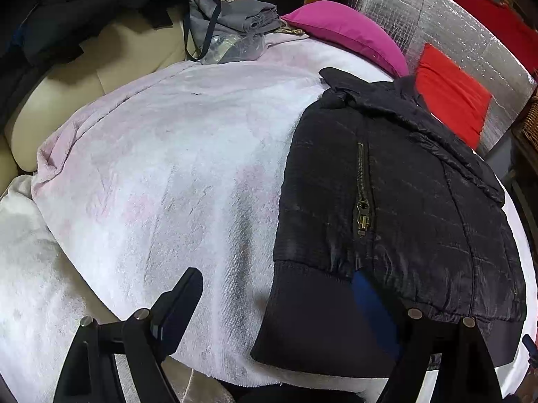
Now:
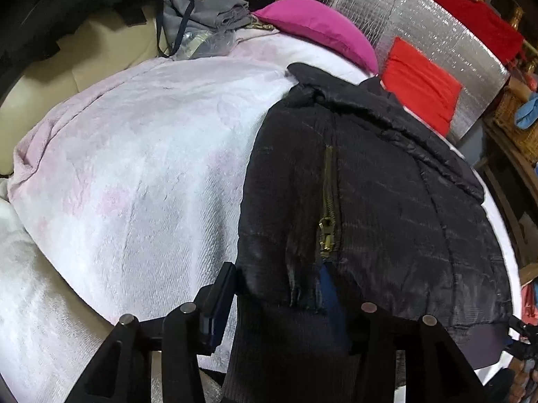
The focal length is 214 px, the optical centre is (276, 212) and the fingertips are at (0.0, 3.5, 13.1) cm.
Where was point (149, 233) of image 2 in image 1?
[173, 246]
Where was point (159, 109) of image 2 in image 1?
[186, 116]
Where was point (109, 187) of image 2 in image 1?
[134, 196]
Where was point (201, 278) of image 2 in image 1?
[223, 296]
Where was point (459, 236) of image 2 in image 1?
[479, 233]
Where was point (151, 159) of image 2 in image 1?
[177, 170]
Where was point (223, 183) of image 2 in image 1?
[250, 199]
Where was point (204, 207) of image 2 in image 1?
[230, 224]
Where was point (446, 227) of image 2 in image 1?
[467, 224]
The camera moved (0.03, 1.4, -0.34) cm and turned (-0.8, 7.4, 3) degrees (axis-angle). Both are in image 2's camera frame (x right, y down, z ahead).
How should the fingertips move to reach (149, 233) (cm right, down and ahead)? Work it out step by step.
Match in image 1: (173, 246)
Lens distortion: too large to triangulate
Depth: about 15.0 cm
Right of the camera: about -10.2 cm
Down from the camera: about 1.7 cm
Offset = (right, down, depth) - fingertips = (-10.2, 1.7, 15.0) - (0.0, 3.5, 13.1) = (-10.2, -1.8, 1.9) cm
Between the fingers? no
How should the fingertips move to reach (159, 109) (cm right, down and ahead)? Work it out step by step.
Match in image 1: (186, 116)
Lens distortion: too large to triangulate
Depth: about 23.1 cm
Right of the camera: about -15.8 cm
Down from the camera: about -13.9 cm
Offset = (right, down, depth) - fingertips = (-15.8, -13.9, 23.1) - (0.0, 3.5, 13.1) = (-15.8, -17.4, 10.0) cm
Between the fingers? no
